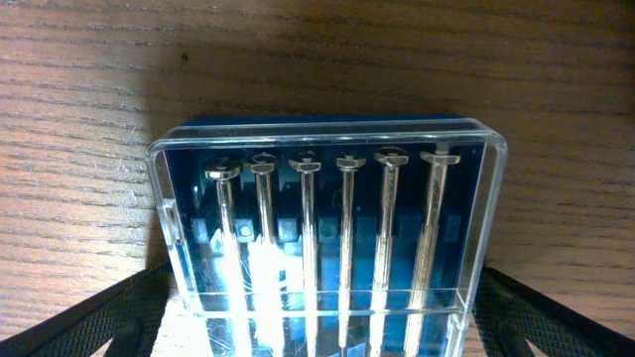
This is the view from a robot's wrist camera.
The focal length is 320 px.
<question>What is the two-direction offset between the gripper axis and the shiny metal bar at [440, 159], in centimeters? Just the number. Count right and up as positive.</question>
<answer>+2.7, +4.6</answer>
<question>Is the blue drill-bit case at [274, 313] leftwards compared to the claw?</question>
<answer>yep</answer>
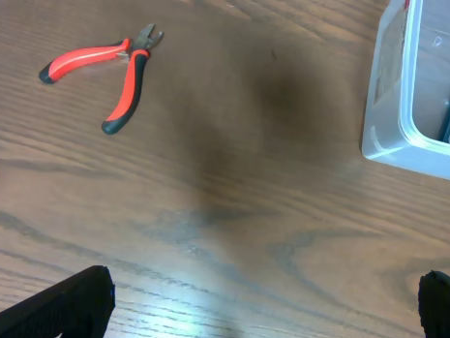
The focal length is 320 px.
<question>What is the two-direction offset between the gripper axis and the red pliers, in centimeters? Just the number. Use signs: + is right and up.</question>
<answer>-16.4, +4.4</answer>
